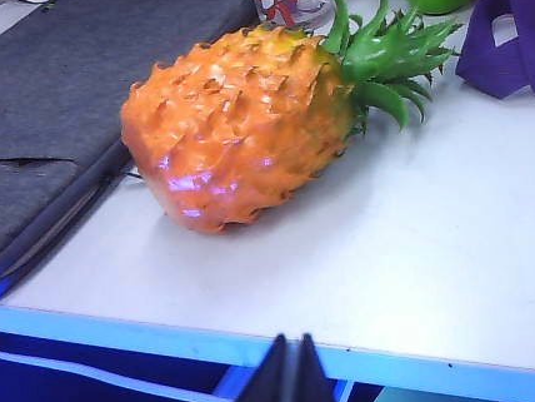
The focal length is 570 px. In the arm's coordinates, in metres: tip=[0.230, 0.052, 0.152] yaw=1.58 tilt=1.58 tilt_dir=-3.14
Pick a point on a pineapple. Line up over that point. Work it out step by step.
Pineapple: at (244, 127)
Where the gripper would land: below the image
Error right in the image ≈ -0.058 m
Error up in the image ≈ 0.185 m
Image right, in the arm's axes = (cos(yaw), sin(yaw)) = (cos(1.58), sin(1.58)) = (-0.009, 1.000)
Image up, in the arm's axes = (-sin(yaw), cos(yaw)) = (-1.000, -0.009)
Move = error right × image right + error up × image up = -0.058 × (-0.009, 1.000) + 0.185 × (-1.000, -0.009) = (-0.184, -0.060) m
New position = tip + move = (0.230, 0.052) + (-0.184, -0.060) = (0.046, -0.008) m
Length of the move = √((-0.184)² + (-0.060)²) = 0.194 m
Already lined up (within 0.02 m)? 0.194 ≥ 0.02, so no
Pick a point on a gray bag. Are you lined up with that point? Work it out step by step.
Gray bag: at (39, 113)
Where the gripper would land: below the image
Error right in the image ≈ -0.259 m
Error up in the image ≈ 0.321 m
Image right, in the arm's axes = (cos(yaw), sin(yaw)) = (cos(1.58), sin(1.58)) = (-0.009, 1.000)
Image up, in the arm's axes = (-sin(yaw), cos(yaw)) = (-1.000, -0.009)
Move = error right × image right + error up × image up = -0.259 × (-0.009, 1.000) + 0.321 × (-1.000, -0.009) = (-0.319, -0.262) m
New position = tip + move = (0.230, 0.052) + (-0.319, -0.262) = (-0.089, -0.210) m
Length of the move = √((-0.319)² + (-0.262)²) = 0.413 m
Lined up (within 0.02 m)? 0.413 ≥ 0.02, so no
